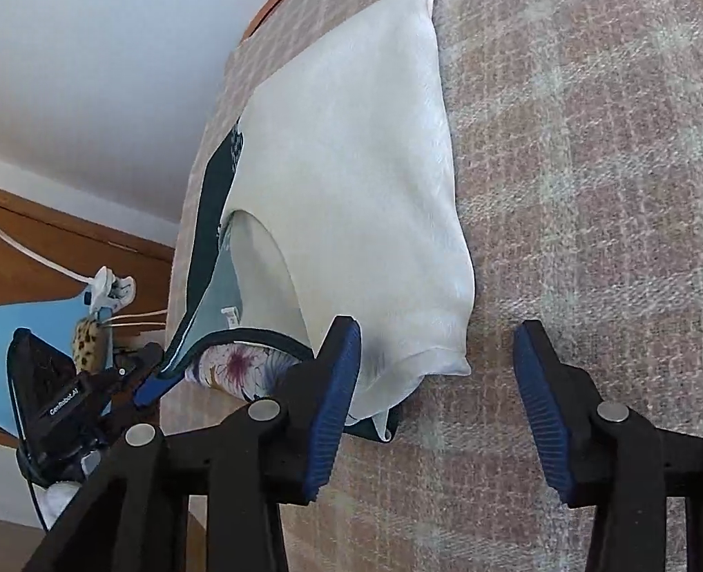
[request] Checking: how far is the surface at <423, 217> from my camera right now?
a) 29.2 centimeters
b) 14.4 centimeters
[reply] b) 14.4 centimeters
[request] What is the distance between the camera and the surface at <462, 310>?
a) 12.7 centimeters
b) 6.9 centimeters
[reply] a) 12.7 centimeters
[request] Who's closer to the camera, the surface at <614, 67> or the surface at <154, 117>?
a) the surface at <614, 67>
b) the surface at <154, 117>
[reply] a) the surface at <614, 67>
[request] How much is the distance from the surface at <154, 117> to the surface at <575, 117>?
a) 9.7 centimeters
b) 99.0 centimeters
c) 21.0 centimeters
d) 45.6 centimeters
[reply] b) 99.0 centimeters
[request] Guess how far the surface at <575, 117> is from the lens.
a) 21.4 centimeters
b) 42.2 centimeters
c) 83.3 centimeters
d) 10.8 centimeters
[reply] d) 10.8 centimeters
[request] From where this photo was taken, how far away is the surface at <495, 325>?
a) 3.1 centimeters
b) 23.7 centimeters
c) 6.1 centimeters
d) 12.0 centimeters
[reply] d) 12.0 centimeters
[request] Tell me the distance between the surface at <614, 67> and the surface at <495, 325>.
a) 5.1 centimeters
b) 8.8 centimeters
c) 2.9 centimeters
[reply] b) 8.8 centimeters
